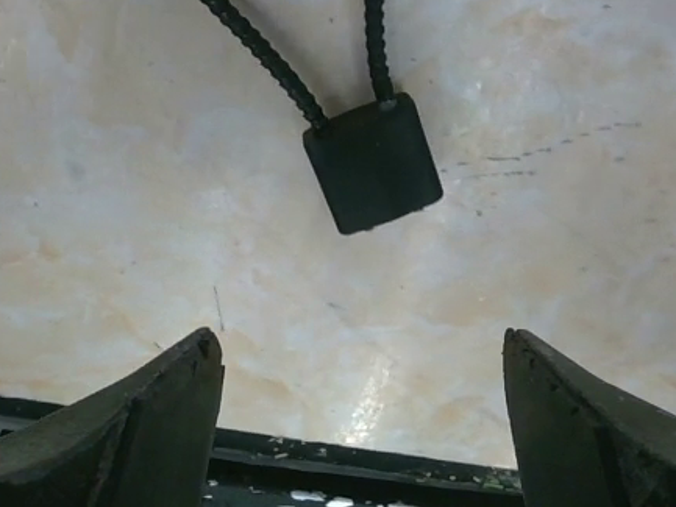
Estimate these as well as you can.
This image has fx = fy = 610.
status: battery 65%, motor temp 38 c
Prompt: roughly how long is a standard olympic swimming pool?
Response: 50 metres

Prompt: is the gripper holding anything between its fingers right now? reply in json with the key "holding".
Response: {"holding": false}

Prompt: How far back from the spot at (572,499) is the spot at (208,49) along the optical axis? Answer in a sentence.
Response: In this image, the spot at (208,49) is behind the spot at (572,499) by roughly 74 mm.

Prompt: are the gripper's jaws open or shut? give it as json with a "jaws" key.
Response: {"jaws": "open"}

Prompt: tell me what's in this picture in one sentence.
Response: a flat black square piece with two twisted black cords coming out of it lies on a shiny cream and tan marbled surface, with two dark gripper fingers at the bottom corners.

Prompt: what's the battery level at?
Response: 65%

